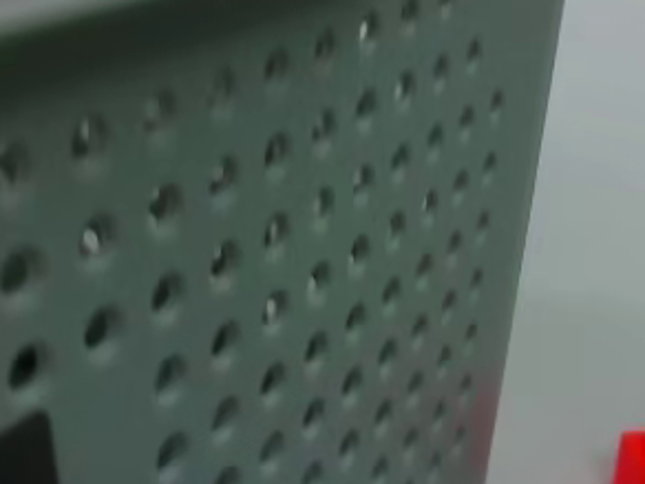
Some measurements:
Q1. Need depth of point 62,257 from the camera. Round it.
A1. That's 5 inches.

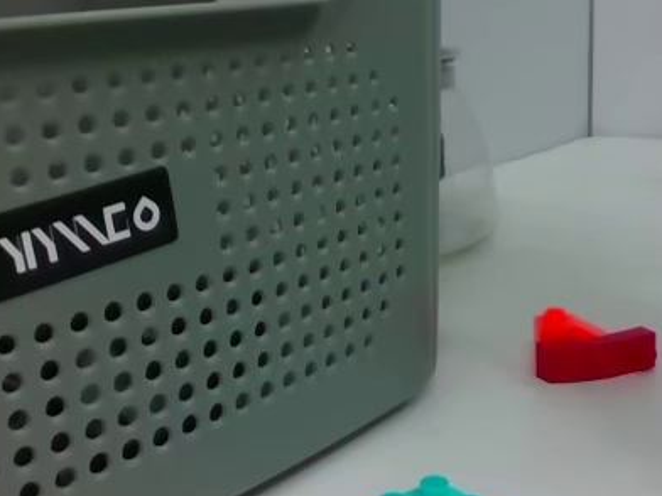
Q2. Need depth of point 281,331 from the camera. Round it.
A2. That's 13 inches.

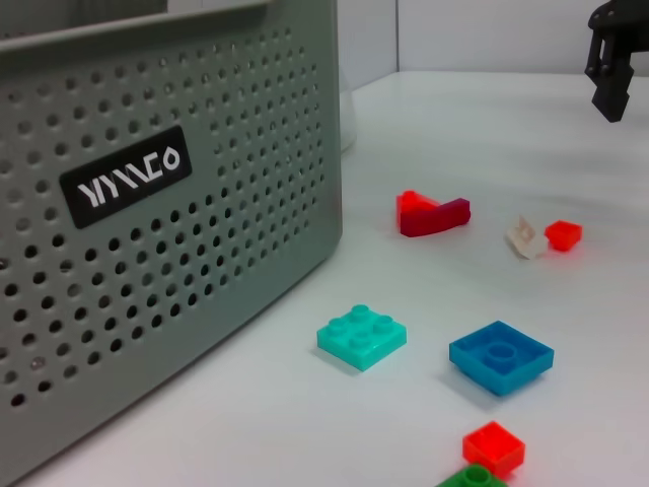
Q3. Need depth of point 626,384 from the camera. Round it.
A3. That's 10 inches.

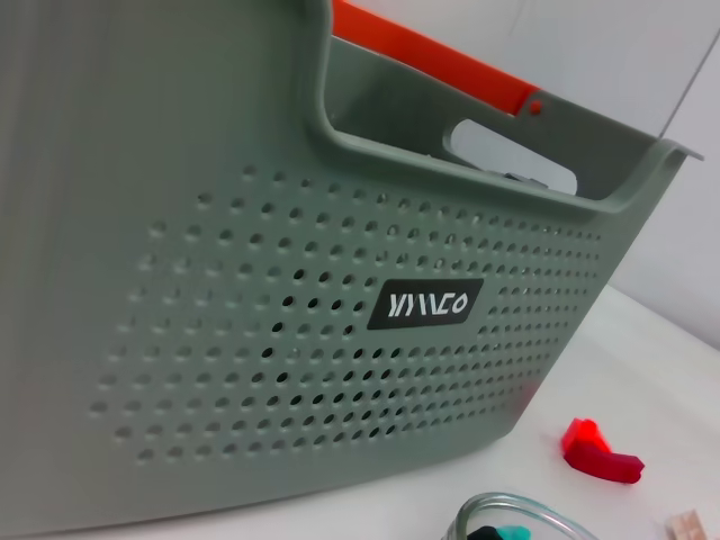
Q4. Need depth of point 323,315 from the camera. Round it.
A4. That's 9 inches.

